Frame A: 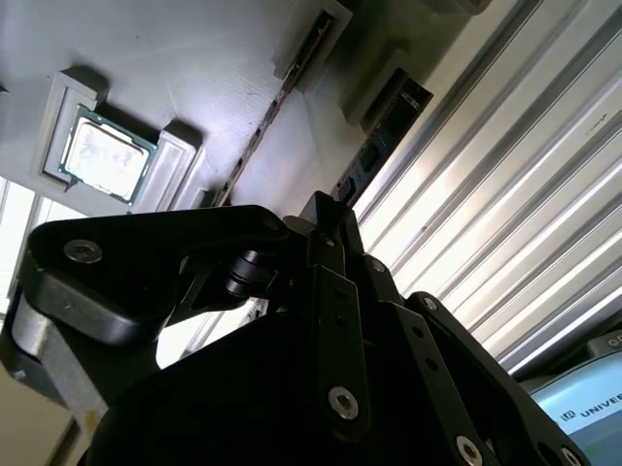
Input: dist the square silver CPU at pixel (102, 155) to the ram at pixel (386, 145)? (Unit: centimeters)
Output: It's about 13.2 cm.
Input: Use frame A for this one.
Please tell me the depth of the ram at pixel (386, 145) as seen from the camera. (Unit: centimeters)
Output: Estimated at 14.2 cm.
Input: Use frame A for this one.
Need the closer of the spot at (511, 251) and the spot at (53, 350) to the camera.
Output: The spot at (53, 350) is in front.
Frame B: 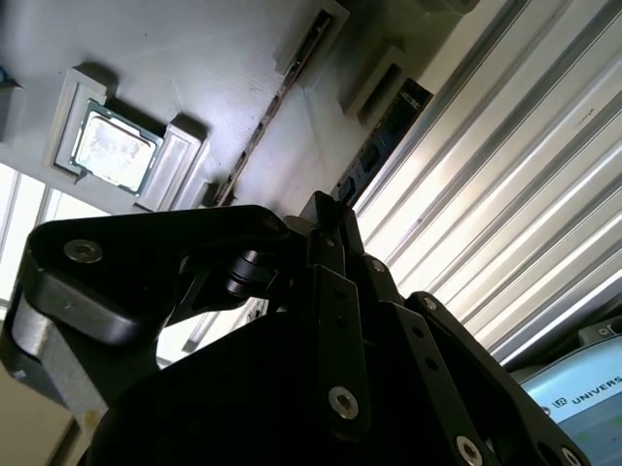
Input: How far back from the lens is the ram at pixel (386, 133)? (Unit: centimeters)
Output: Approximately 14.3 cm.
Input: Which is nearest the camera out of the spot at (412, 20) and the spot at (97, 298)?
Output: The spot at (97, 298), by the look of it.
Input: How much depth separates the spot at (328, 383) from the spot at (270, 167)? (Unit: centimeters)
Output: Around 14.7 cm, I think.
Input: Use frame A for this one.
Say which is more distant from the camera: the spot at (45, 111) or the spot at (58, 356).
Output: It would be the spot at (45, 111).
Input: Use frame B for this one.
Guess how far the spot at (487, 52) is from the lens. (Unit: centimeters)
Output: It's 18.4 cm away.
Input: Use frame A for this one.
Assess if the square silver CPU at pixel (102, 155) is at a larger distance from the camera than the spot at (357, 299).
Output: yes
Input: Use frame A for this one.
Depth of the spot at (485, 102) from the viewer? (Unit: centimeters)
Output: It's 18.6 cm away.
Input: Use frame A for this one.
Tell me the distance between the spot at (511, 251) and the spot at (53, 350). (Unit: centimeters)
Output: The distance is about 23.7 cm.
